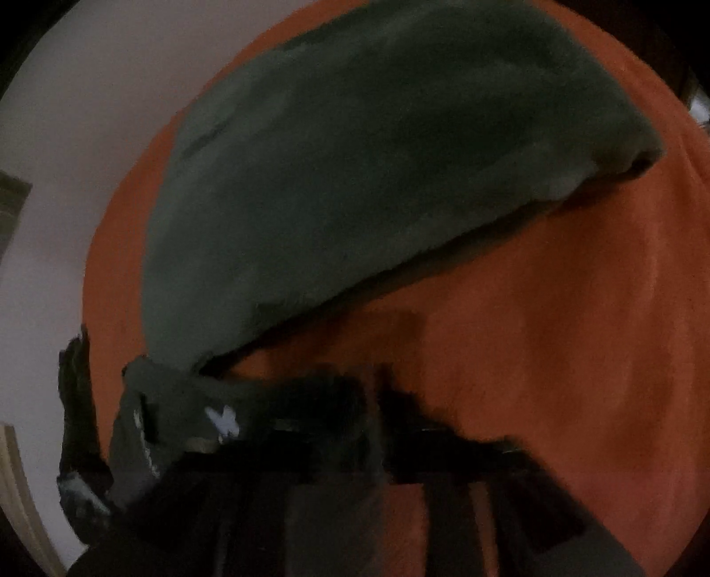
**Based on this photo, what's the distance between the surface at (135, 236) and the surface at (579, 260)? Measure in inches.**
21.5 inches

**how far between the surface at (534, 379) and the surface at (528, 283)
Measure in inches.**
1.8 inches

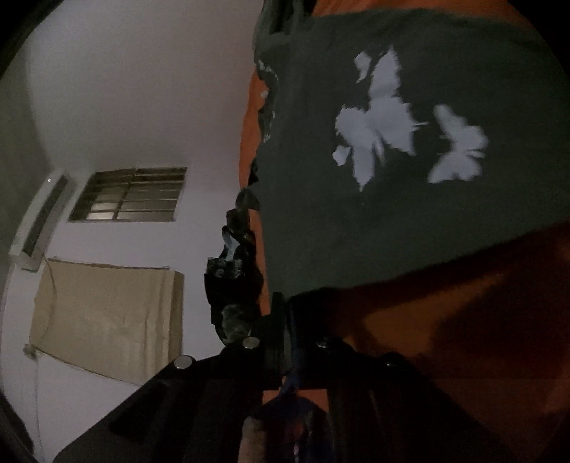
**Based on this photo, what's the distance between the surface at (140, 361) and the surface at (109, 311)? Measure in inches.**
12.5 inches

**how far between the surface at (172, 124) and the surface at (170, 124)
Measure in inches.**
0.7 inches

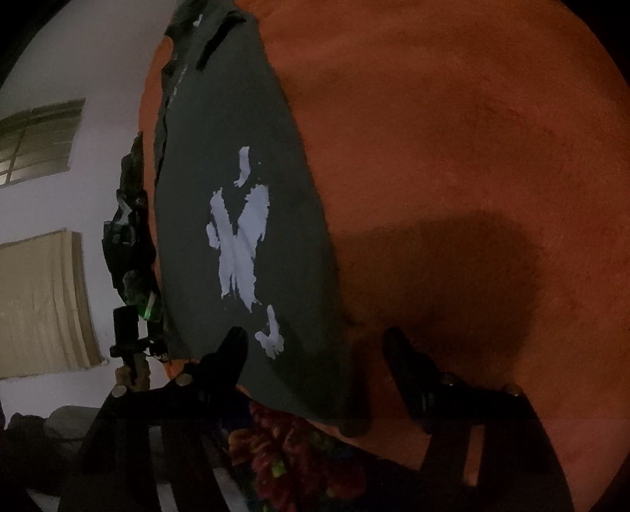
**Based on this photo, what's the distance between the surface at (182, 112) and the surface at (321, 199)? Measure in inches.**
12.6 inches

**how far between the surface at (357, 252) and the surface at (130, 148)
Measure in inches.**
55.2 inches

